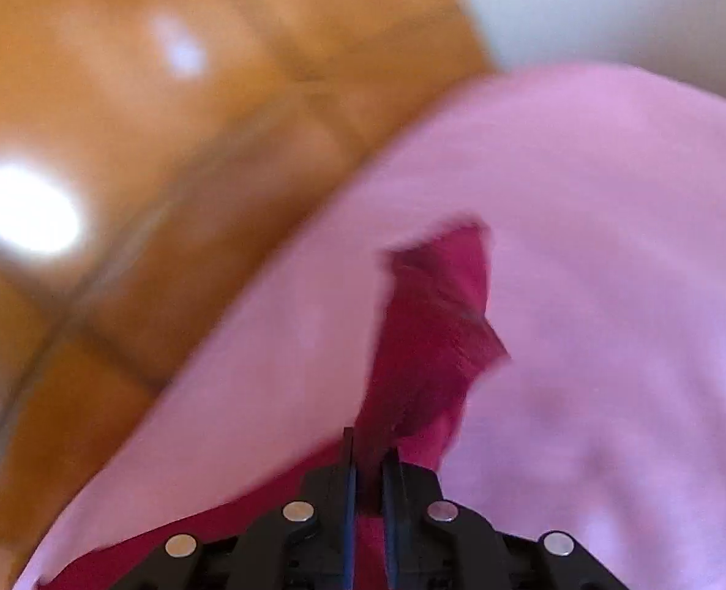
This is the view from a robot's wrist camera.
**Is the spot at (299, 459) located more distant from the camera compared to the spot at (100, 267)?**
Nope

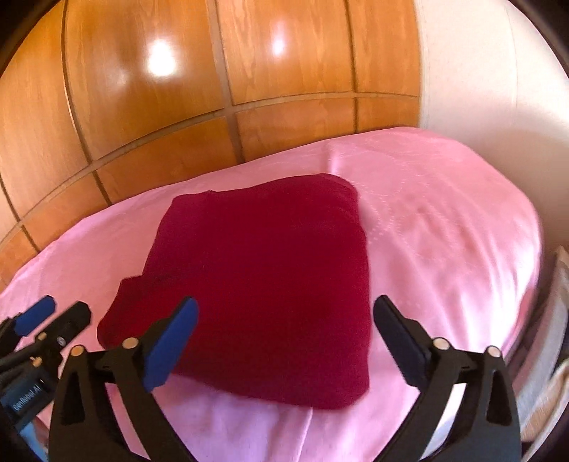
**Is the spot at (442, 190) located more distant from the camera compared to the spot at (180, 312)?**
Yep

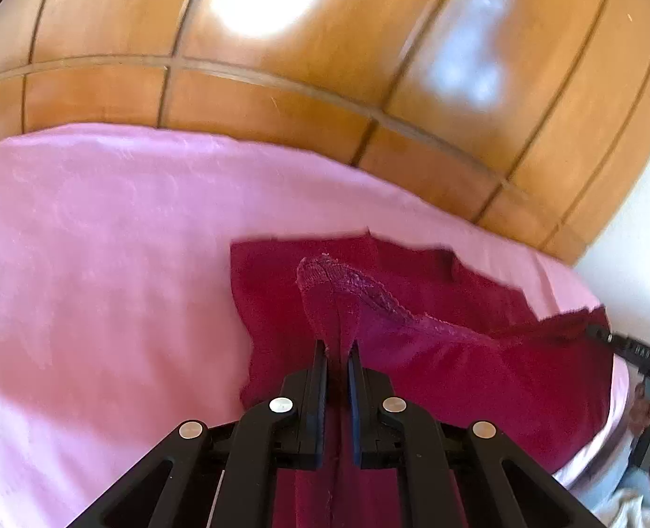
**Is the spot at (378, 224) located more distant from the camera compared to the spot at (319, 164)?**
Nope

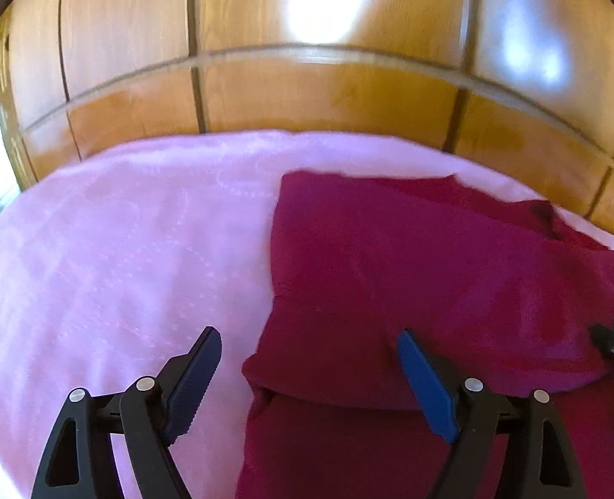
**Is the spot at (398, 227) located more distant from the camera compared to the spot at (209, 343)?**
Yep

